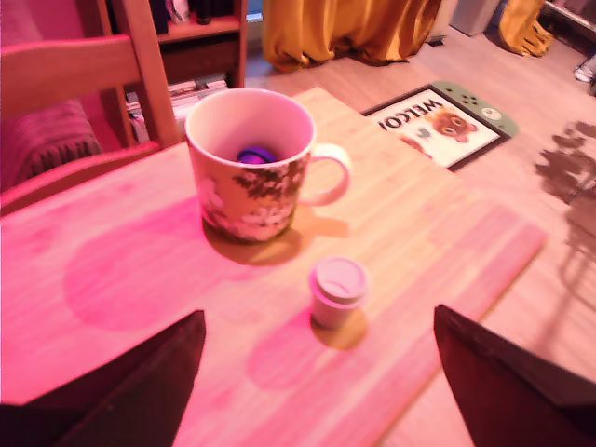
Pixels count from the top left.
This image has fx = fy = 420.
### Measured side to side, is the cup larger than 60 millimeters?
yes

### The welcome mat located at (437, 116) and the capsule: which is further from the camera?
the welcome mat

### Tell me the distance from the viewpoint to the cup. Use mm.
237 millimeters

